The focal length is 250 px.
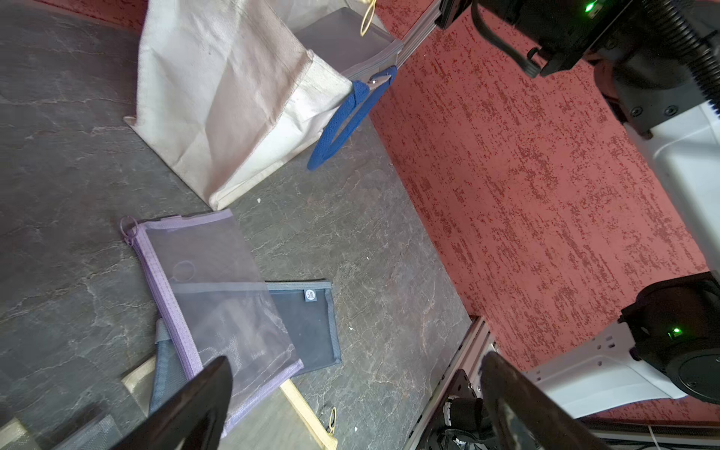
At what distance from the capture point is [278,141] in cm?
29.6

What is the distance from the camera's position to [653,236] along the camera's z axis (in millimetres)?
490

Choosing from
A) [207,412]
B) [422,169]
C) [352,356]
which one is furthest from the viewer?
[422,169]

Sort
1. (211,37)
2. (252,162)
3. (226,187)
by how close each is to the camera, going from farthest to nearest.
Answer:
(226,187) > (252,162) > (211,37)

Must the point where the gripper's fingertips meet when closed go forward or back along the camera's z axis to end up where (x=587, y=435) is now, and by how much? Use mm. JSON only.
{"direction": "back", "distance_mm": 35}

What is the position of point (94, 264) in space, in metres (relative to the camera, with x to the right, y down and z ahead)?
(-0.262, 0.038, 0.250)

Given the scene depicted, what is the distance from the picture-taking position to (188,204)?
331 millimetres

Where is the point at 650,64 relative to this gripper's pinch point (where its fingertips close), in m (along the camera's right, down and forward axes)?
(0.190, -0.147, 0.068)

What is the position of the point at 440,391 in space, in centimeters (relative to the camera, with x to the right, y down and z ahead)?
(16.5, 31.1, 49.9)

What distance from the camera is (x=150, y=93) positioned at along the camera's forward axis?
0.281 meters

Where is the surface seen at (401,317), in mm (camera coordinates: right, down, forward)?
(88, 177, 509)

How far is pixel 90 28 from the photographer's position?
33.5 centimetres

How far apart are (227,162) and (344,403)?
1.139 feet

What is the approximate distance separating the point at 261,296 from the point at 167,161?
0.205m

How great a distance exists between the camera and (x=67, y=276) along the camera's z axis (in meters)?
0.235

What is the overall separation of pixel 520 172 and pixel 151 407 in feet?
2.447

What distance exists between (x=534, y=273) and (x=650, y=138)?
0.527m

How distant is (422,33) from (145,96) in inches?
26.23

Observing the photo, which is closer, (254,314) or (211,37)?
(211,37)

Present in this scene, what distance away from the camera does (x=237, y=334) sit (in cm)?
30.1

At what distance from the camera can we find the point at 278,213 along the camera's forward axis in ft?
1.365

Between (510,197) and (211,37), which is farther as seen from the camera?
(510,197)

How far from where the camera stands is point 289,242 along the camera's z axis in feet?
1.336

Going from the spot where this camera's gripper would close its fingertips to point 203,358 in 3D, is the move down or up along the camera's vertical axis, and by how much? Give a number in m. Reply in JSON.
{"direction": "down", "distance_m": 0.088}

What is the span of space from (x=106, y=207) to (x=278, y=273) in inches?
8.03

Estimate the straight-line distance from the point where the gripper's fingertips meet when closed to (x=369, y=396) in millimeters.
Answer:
359

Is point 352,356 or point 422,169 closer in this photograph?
point 352,356
